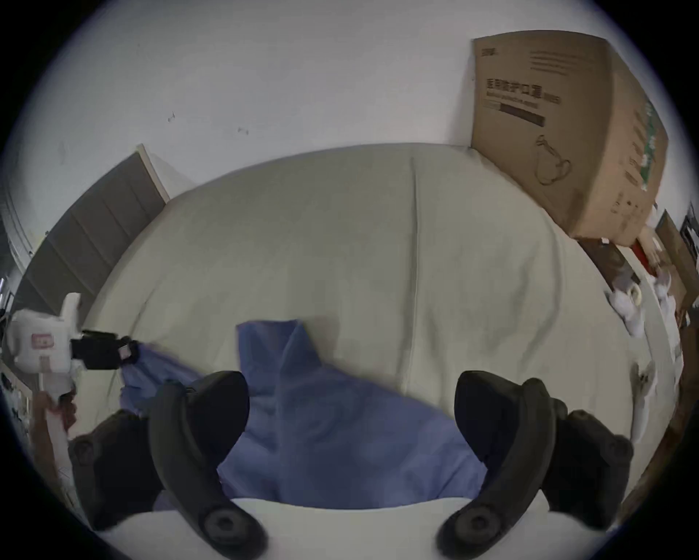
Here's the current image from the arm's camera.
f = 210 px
Tell me if the point at column 245, row 338 is nearer to the camera than 20 inches.
Yes.
camera distance: the point at column 346, row 454 less than the point at column 234, row 217?
Yes.
How far is the point at column 346, row 454 to the point at column 173, row 240 in inches? Tell me briefly.
roughly 24.6 inches
